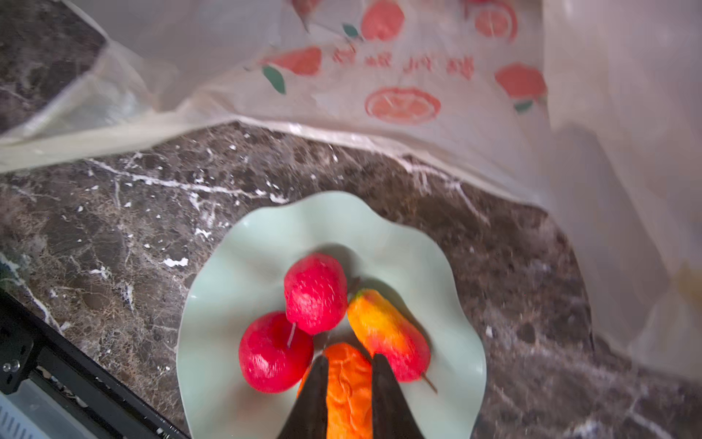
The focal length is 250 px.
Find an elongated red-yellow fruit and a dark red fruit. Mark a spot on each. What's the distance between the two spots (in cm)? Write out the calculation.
Elongated red-yellow fruit: pixel (386, 333), depth ≈ 19.0 cm
Dark red fruit: pixel (274, 364), depth ≈ 19.0 cm
Difference in the image plane ≈ 8.9 cm
Depth difference = 19.0 - 19.0 = 0.0 cm
Straight-line distance = √(difference in the image plane² + depth difference²) = √(8.9² + 0.0²) = 8.9 cm
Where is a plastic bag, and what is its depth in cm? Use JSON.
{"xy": [418, 78], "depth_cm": 25.2}
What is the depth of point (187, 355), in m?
0.197
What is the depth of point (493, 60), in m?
0.243
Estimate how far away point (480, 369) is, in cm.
16.6
